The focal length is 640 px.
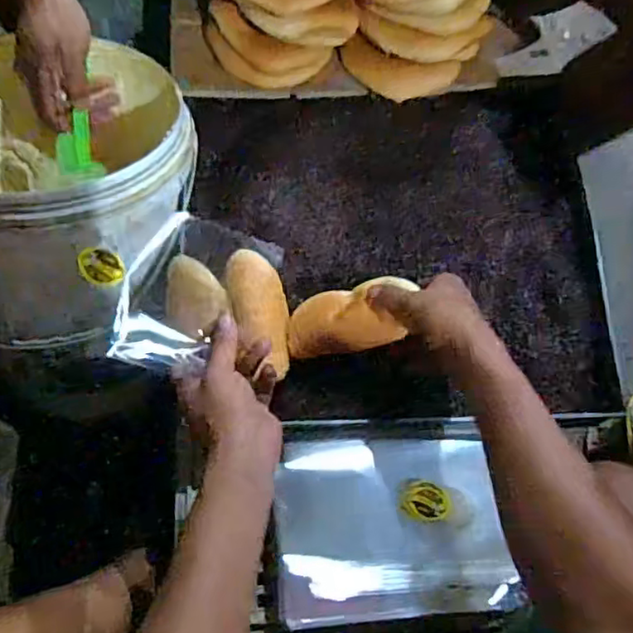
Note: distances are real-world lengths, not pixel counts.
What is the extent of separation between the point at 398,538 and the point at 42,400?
44.1 centimetres

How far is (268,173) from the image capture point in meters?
0.74

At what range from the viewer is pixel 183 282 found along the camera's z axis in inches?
25.78

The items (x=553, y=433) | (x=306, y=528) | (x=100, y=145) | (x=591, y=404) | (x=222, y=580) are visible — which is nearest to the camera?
(x=222, y=580)

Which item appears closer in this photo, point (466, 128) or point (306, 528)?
point (306, 528)

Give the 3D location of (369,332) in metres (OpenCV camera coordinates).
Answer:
(0.051, 0.017, 0.626)

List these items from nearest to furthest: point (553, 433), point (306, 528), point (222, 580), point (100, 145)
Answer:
point (222, 580) < point (553, 433) < point (306, 528) < point (100, 145)

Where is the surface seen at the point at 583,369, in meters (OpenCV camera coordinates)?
(0.286, 0.058, 0.694)

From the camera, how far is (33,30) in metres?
0.59

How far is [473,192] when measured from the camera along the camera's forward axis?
0.74m

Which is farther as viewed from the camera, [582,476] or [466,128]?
[466,128]

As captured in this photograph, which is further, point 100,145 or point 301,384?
point 100,145

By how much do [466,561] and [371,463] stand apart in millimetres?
128

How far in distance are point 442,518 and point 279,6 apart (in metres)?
0.56

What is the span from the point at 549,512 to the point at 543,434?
0.06m

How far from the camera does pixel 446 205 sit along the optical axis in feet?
2.44

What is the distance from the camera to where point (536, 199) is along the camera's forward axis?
0.73m

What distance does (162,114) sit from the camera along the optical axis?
78.3 cm

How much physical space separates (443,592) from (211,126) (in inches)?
22.85

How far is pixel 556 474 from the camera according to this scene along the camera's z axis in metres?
0.46

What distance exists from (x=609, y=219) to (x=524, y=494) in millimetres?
836

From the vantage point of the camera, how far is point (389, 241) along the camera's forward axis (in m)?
0.74

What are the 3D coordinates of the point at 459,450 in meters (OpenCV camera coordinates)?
(0.142, 0.134, 0.638)
